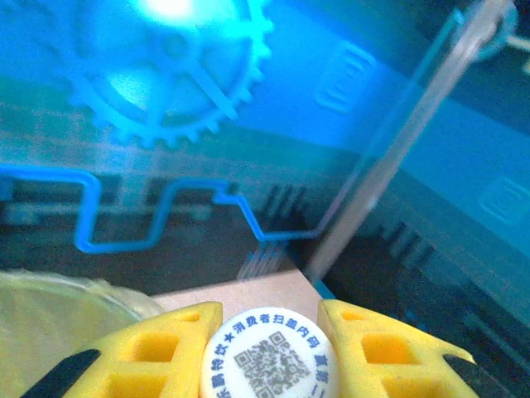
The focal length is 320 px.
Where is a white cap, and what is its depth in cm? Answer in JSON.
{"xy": [269, 352], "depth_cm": 7.0}
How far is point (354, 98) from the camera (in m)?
0.646
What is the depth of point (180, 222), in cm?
59.5
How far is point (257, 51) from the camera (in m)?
0.472
